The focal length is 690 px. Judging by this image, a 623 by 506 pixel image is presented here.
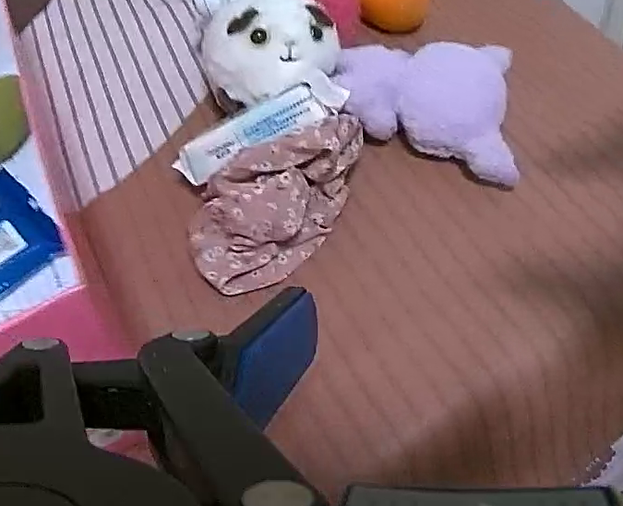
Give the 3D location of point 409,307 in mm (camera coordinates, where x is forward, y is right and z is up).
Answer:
(316, 44, -25)

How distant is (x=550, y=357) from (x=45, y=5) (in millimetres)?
438

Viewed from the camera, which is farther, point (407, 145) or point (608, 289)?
point (407, 145)

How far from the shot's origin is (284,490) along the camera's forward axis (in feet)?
0.23

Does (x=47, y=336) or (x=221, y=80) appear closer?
(x=47, y=336)

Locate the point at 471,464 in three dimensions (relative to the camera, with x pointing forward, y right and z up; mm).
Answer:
(285, 65, -93)

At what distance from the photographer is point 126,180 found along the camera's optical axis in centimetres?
37.4

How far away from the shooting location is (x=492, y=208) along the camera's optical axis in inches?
13.66

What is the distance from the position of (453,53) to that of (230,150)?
140 mm

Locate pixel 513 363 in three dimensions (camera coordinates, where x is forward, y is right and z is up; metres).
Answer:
(0.294, 0.087, -0.050)

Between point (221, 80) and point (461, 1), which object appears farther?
point (461, 1)

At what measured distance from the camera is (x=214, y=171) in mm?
338

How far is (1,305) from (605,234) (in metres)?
0.31

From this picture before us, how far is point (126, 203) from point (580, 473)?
0.888ft

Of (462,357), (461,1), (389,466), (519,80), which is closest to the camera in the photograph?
(389,466)

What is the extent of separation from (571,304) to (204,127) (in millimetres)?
226

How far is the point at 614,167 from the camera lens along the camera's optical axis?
35.9 centimetres

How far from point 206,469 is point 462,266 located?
0.877 feet

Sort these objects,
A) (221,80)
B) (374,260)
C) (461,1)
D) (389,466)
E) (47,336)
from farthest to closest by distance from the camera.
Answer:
(461,1) > (221,80) > (374,260) > (389,466) > (47,336)

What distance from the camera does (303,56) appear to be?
352 millimetres

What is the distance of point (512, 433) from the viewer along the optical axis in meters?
0.29

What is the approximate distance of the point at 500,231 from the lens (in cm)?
33.8

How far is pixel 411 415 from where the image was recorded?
28.5cm
